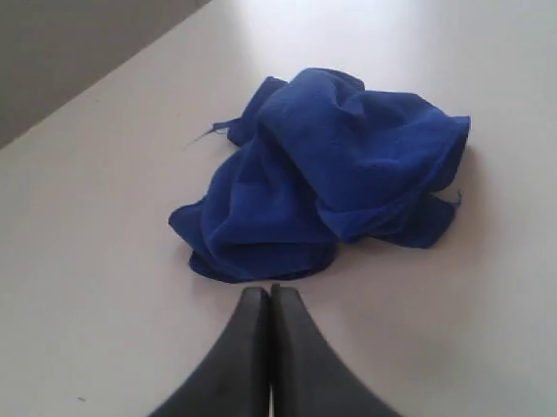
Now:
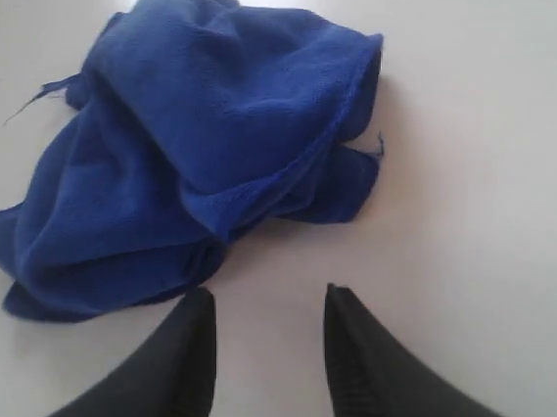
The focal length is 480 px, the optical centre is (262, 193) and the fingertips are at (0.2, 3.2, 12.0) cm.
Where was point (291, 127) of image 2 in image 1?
[396, 179]
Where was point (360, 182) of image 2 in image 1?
[439, 222]
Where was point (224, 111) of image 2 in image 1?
[354, 164]
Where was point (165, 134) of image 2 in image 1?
[311, 172]
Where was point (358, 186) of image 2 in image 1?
[437, 224]
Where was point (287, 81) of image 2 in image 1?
[396, 147]
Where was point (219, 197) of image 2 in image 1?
[344, 215]
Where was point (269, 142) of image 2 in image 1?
[380, 186]
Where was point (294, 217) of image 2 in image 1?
[386, 239]
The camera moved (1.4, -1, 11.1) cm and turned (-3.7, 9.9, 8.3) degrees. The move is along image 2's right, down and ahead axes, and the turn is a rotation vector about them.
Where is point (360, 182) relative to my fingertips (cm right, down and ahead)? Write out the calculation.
Same point in image 1: (439, 222)
Lens distortion: small, but the shift is too small to rely on once the turn is undone
Depth by eye: about 22.8 cm
Right of the camera = (x - centre x) * depth / focal length = (360 - 262) * 22.8 / 480 = 4.7 cm
Down from the camera = (y - centre y) * depth / focal length = (182 - 193) * 22.8 / 480 = -0.5 cm
Offset = (right, down, depth) - fingertips = (4.7, -0.5, 22.8) - (0.2, 3.2, 12.0) = (4.5, -3.7, 10.8) cm
Between the fingers? no
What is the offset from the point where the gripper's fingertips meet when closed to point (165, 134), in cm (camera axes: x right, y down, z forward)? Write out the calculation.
Same point in image 1: (311, 172)
Lens distortion: small
Without the rotation = (311, 172) rotated by (3.7, -9.9, -8.3) degrees = (222, 140)
Parallax in x = 222 - 165 = 57 px
Pixels from centre = 222 - 262 = -40 px
Depth = (focal length * move right - pixels from centre * move ahead) / parallax = (480 * 1.4 - (-40) * 11.1) / 57 = (672 - (-444)) / 57 = 1116 / 57 = 19.6 cm
Right of the camera = (x - centre x) * depth / focal length = (165 - 262) * 19.6 / 480 = -4.0 cm
Down from the camera = (y - centre y) * depth / focal length = (134 - 193) * 19.6 / 480 = -2.4 cm
Offset = (right, down, depth) - fingertips = (-4.0, -2.4, 19.6) - (0.2, 3.2, 12.0) = (-4.2, -5.6, 7.6) cm
Between the fingers? no
